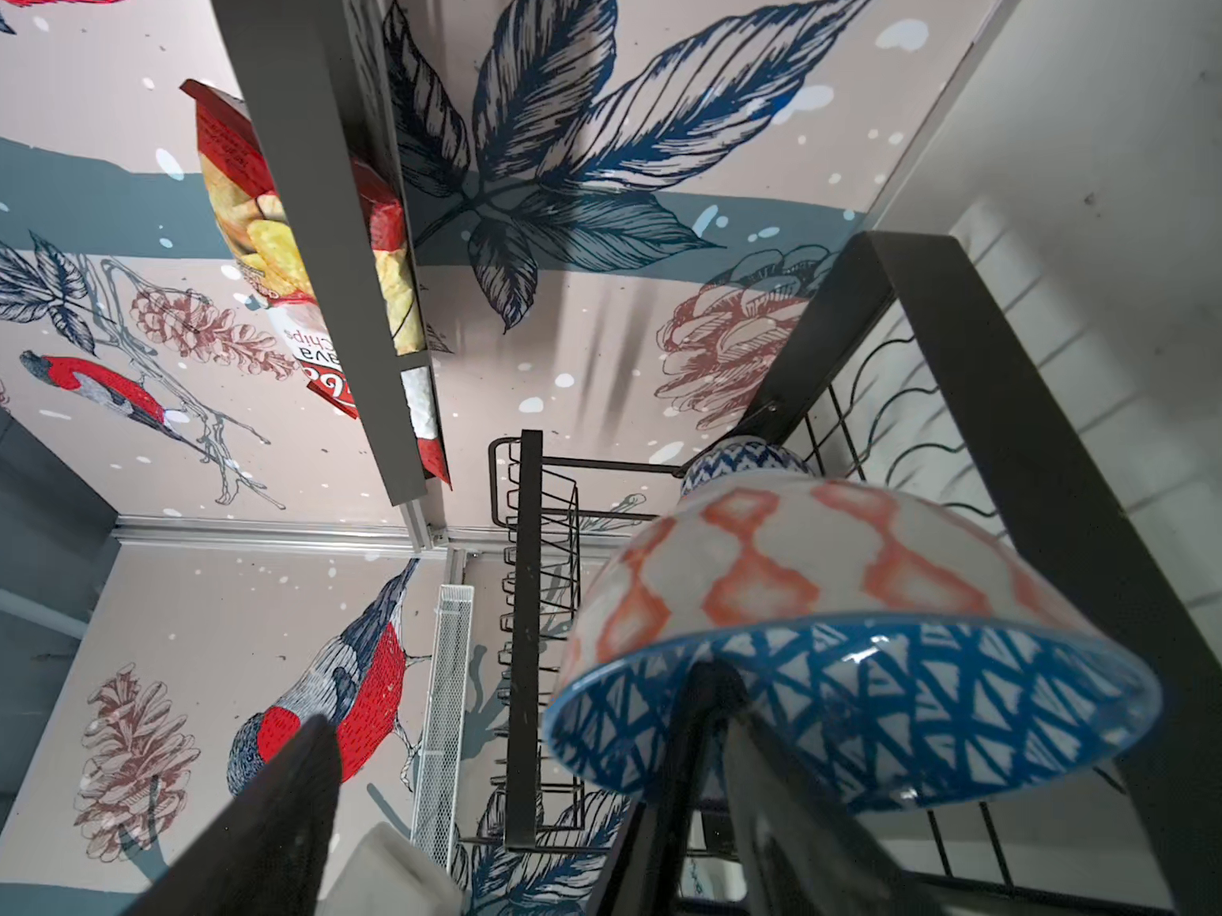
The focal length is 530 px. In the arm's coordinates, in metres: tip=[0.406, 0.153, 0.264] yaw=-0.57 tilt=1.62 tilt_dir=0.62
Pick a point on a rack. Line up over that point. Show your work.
Rack: pixel (1027, 463)
Where the gripper would land: right of the picture
Offset right in the picture ≈ 0.053 m, after correcting for the viewing angle (in raw pixels, the point is left of the landing spot)
Offset up in the picture ≈ 0.116 m
Picture right, in the arm's axes = (cos(yaw), sin(yaw)) = (cos(-0.57), sin(-0.57)) = (0.842, -0.540)
Picture up, in the arm's axes = (-sin(yaw), cos(yaw)) = (0.540, 0.842)
Move = offset right × picture right + offset up × picture up = 0.053 × (0.842, -0.540) + 0.116 × (0.540, 0.842) = (0.107, 0.069) m
Target = tip + move = (0.406, 0.153) + (0.107, 0.069) = (0.513, 0.222) m
Length of the move = √(0.107² + 0.069²) = 0.127 m
Lined up to begin with (within 0.02 m)? 0.127 ≥ 0.02, so no
